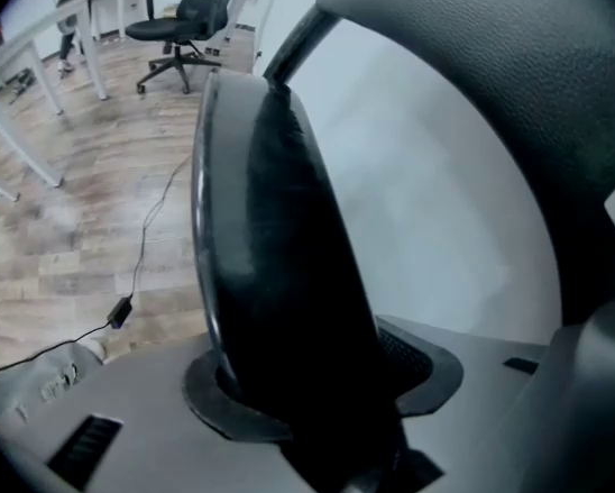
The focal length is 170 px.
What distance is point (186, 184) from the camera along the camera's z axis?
72.2cm

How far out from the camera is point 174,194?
688 millimetres

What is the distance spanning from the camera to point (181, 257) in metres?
0.654

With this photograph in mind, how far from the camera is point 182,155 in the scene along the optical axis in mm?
732

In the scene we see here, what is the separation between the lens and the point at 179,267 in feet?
2.107

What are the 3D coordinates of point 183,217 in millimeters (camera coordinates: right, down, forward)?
(-571, -126, 689)

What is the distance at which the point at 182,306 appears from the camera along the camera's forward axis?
2.014 ft

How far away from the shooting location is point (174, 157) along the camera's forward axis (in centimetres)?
71.3

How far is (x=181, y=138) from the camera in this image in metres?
0.742

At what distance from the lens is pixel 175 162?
2.341 ft
